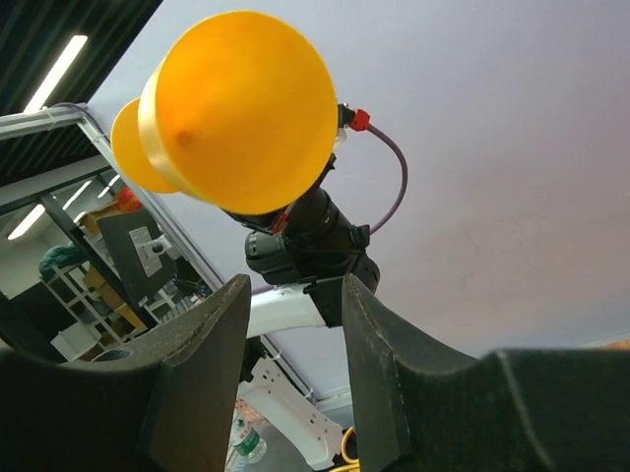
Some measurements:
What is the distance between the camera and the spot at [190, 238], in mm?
around 919 millimeters

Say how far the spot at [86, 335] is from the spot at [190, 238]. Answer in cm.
around 412.0 centimeters

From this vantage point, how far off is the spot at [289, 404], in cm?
around 57.9 centimeters

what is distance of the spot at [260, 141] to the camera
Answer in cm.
around 16.2 centimeters

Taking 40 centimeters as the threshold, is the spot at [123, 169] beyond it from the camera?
no

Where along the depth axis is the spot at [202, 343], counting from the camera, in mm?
around 83 millimeters

